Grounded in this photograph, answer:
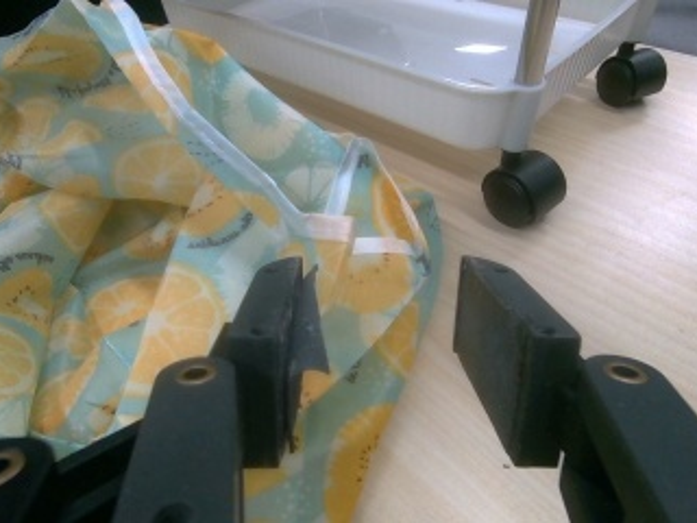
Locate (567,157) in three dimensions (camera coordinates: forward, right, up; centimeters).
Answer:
(30.1, 13.8, 6.5)

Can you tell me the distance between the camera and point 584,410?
67 mm

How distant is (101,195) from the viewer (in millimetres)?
232

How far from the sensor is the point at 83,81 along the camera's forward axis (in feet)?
0.768

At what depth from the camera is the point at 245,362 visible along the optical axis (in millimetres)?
73

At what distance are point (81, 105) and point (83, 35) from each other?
35mm

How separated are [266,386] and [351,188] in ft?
0.390

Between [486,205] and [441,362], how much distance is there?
0.101 m

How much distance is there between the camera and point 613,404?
0.201 ft

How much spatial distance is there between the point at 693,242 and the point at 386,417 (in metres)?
0.191

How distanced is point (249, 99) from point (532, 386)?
0.175 m

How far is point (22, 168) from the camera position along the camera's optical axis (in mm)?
230

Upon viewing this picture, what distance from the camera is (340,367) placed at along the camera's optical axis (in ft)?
0.468

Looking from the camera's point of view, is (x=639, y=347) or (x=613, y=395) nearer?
(x=613, y=395)

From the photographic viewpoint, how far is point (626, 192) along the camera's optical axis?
0.901 ft

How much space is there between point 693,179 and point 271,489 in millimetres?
286

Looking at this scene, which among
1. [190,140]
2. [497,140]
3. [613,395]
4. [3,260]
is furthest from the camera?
[497,140]

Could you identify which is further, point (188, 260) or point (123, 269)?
point (123, 269)

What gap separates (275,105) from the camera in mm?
200

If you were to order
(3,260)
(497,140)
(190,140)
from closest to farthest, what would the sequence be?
(190,140)
(3,260)
(497,140)

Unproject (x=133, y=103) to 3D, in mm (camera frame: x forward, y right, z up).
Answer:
(236, -108, 80)

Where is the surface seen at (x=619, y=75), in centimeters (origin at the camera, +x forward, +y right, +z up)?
(32.2, 18.3, 12.6)

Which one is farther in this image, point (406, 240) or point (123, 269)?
point (123, 269)
